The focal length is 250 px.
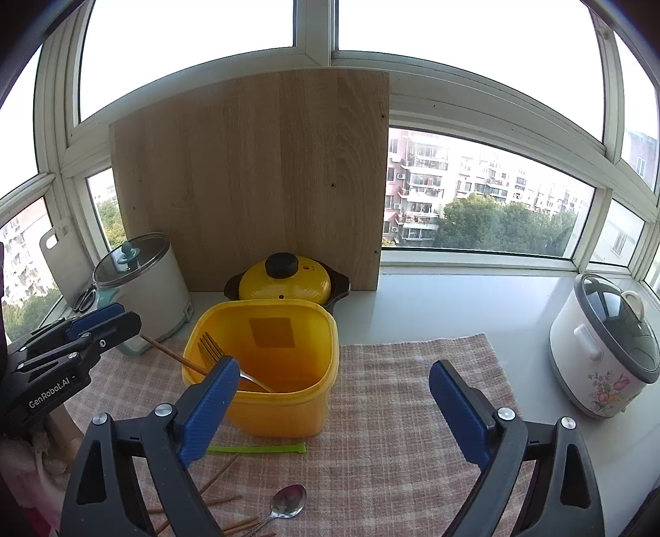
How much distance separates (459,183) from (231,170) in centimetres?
47.9

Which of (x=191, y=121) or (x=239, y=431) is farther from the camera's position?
(x=191, y=121)

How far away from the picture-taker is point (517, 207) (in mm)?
517

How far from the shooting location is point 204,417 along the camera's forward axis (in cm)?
7.2

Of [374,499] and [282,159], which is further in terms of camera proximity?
[282,159]

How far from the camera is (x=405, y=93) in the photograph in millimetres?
323

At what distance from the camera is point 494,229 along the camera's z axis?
0.560 metres

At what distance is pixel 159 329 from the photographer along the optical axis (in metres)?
0.369

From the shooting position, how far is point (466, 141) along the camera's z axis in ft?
1.419

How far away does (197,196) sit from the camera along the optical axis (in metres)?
0.395

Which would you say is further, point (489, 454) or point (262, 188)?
point (262, 188)

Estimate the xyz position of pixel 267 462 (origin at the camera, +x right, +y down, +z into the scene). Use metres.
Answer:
(-0.078, 0.211, 0.247)

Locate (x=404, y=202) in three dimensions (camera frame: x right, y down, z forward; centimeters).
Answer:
(16.0, -18.9, 52.8)

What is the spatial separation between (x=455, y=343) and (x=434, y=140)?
405 mm

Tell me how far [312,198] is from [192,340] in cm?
29.6

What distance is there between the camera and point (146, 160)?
343 mm

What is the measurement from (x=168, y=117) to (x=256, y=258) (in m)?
0.332

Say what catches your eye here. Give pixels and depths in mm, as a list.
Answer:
- yellow-lidded pot [284, 283]: 361 mm
- checked cloth [412, 413]: 300 mm
